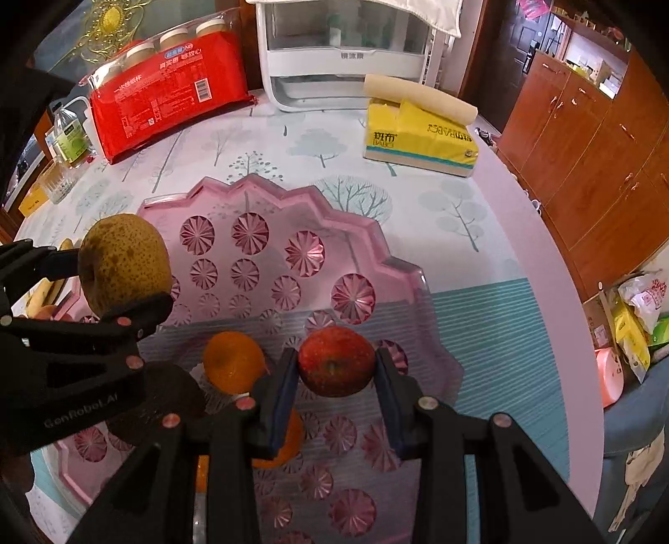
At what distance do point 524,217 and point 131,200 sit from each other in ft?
1.703

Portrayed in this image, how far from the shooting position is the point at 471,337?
184mm

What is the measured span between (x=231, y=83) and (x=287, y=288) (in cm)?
39.8

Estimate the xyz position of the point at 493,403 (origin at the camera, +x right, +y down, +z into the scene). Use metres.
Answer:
(0.124, 0.091, 0.158)

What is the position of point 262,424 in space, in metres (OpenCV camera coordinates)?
(-0.023, 0.044, 0.071)

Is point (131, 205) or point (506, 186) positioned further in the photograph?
point (506, 186)

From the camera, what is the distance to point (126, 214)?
0.110m

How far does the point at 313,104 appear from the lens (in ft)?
1.083

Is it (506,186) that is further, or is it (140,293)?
(506,186)

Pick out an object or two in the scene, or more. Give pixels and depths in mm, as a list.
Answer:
- small red apple (337, 360): 104 mm
- tray (376, 251): 137 mm

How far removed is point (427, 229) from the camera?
23.1cm

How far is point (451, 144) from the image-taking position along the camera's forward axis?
0.235 metres

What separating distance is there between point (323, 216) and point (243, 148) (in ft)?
0.744

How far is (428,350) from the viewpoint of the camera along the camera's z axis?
0.372 feet

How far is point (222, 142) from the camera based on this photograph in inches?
11.68

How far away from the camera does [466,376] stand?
169mm

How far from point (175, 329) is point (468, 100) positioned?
3.393 metres

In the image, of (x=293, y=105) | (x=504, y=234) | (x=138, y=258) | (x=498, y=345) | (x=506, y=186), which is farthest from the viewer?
(x=293, y=105)
